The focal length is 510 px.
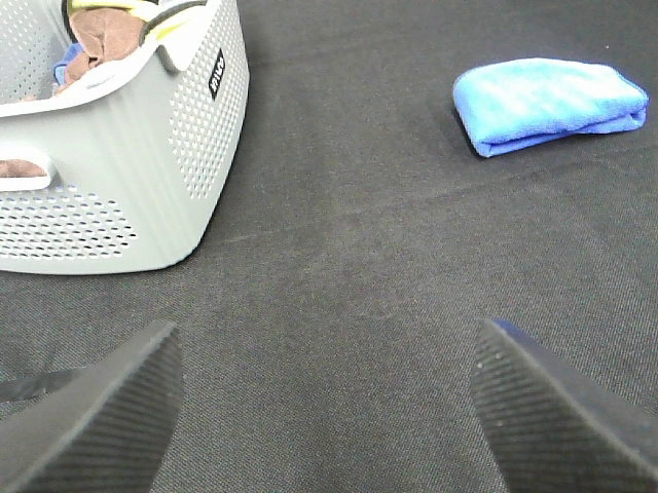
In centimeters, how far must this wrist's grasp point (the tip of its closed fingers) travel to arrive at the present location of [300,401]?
26.5

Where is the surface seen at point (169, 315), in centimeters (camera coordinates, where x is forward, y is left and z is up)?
(42.2, 13.1, -7.6)

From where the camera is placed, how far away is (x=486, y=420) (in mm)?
113

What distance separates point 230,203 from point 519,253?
27.1 centimetres

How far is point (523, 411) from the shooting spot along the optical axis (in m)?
0.096

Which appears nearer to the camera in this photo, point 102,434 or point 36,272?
point 102,434

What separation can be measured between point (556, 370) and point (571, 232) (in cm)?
39.5

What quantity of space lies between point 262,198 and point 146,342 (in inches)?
15.82

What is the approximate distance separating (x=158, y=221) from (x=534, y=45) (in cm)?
50.5

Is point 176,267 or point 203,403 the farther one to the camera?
point 176,267

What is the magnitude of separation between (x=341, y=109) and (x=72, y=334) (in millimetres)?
357

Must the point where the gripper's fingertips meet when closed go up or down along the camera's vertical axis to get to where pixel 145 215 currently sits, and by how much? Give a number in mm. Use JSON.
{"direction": "up", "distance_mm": 39}

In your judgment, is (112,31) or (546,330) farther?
(112,31)

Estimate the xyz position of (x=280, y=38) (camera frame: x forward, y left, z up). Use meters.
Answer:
(0.692, 0.064, 0.252)

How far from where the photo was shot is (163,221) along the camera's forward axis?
40.8 centimetres

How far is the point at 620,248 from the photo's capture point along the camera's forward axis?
1.424ft

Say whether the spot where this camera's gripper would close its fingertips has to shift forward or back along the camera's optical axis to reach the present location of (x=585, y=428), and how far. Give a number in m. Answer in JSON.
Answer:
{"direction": "back", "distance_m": 0.045}

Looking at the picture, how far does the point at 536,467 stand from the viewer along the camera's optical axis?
0.092m

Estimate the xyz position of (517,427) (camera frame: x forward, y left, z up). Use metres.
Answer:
(0.099, -0.037, -0.039)

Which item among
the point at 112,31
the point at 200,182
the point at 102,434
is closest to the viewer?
the point at 102,434

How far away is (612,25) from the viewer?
652 mm

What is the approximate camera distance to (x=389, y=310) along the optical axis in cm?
41.0

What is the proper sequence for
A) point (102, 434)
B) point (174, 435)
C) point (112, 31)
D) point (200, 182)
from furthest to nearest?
point (112, 31) → point (200, 182) → point (174, 435) → point (102, 434)

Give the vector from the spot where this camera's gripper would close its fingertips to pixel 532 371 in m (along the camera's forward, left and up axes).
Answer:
(-0.028, -0.037, 0.005)

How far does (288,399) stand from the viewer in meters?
0.369

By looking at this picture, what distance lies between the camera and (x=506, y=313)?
0.402 m

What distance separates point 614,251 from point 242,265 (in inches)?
12.56
